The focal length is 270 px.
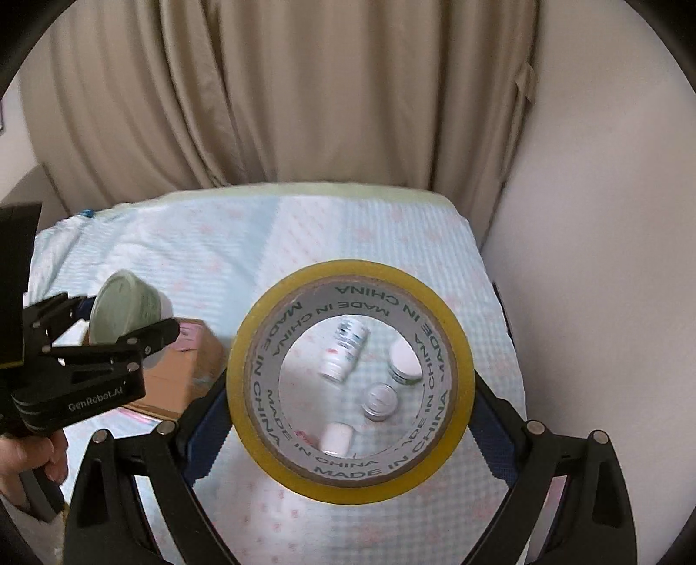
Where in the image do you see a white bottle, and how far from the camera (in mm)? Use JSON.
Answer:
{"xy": [344, 353], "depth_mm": 449}

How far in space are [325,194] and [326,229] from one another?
15.3 cm

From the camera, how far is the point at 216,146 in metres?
0.719

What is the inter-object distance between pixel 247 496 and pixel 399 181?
882 mm

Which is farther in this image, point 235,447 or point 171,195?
point 171,195

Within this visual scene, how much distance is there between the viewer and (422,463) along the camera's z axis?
0.080 meters

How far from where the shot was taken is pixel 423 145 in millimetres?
668

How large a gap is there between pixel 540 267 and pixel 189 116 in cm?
107.0

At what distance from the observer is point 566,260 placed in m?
0.431

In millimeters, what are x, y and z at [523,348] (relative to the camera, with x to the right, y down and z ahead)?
(451, 137, 566)

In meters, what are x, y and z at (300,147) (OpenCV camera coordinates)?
(-0.137, -0.435, 0.698)

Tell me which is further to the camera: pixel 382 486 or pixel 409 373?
pixel 409 373

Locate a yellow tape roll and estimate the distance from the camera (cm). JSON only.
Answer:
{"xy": [351, 489], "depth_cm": 7.7}

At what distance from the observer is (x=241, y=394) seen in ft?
0.288

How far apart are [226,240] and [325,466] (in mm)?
620

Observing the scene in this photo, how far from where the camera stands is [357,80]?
1.710 feet

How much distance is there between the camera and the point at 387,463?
3.27 inches

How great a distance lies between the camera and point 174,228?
628 millimetres

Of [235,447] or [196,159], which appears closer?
[235,447]
